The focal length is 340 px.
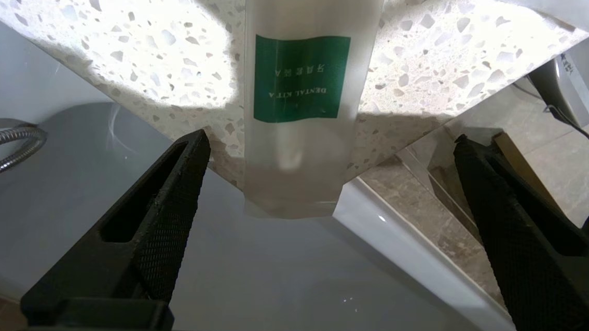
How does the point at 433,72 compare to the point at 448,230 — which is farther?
the point at 448,230

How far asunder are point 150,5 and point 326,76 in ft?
0.183

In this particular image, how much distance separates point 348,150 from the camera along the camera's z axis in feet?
0.420

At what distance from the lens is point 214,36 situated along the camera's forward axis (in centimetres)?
10.4

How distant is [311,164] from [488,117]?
3.775 ft

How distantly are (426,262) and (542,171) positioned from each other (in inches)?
37.19

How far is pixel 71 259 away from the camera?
0.073 m

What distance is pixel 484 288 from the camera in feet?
2.000

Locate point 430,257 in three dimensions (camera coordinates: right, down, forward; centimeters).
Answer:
(22.7, 15.3, 55.5)

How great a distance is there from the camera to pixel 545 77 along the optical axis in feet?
2.473

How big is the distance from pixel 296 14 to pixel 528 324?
3.99 inches

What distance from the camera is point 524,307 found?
3.24 inches

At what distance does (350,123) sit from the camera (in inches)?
4.73

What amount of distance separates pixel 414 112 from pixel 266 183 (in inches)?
2.51

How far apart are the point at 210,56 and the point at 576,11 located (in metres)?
0.103

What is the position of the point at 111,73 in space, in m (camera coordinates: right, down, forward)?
(-0.061, -0.031, 0.114)

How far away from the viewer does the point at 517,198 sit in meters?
0.094

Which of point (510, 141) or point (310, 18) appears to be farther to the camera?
point (510, 141)

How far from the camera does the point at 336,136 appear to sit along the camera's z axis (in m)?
0.123

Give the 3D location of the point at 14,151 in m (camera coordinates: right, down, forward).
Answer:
(-0.365, -0.019, 0.449)

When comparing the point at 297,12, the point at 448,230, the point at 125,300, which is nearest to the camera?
the point at 125,300

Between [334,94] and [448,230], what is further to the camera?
[448,230]

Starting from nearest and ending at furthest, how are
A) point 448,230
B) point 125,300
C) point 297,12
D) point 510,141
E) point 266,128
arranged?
point 125,300
point 297,12
point 266,128
point 448,230
point 510,141
